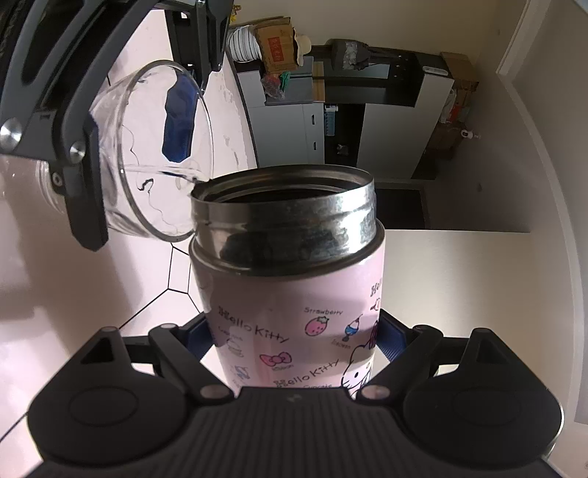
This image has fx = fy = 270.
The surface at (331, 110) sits 226.1 centimetres from the camera.
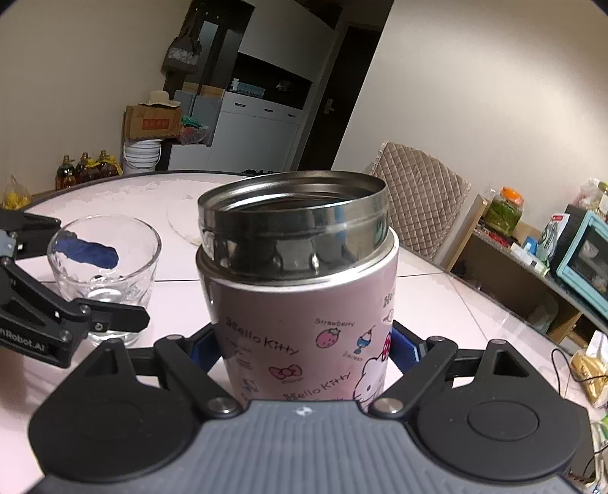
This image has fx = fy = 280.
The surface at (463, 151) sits 104.9 centimetres from the camera.
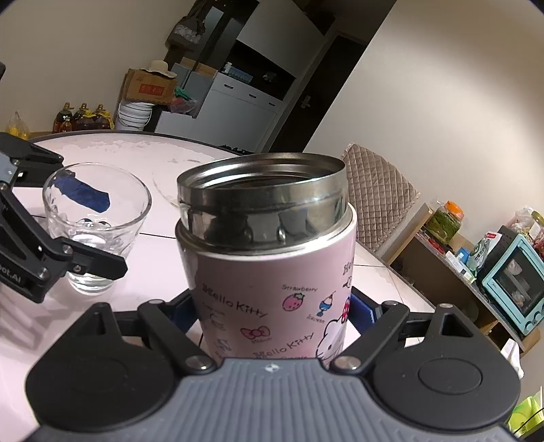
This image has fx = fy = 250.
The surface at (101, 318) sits 7.0 centimetres from the camera.
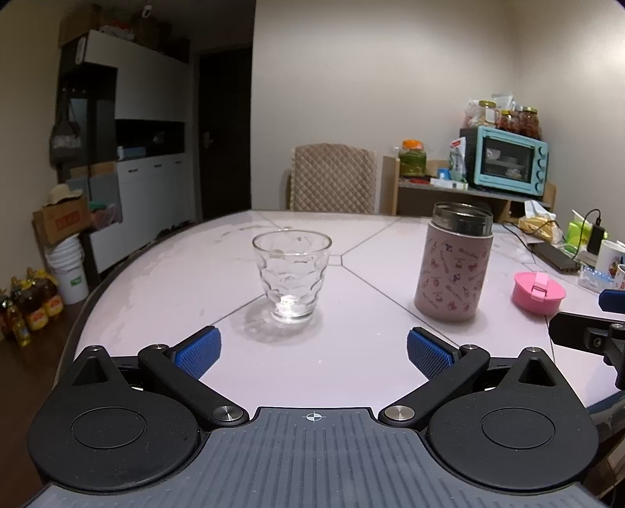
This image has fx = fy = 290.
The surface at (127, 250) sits 200.4 centimetres from the camera.
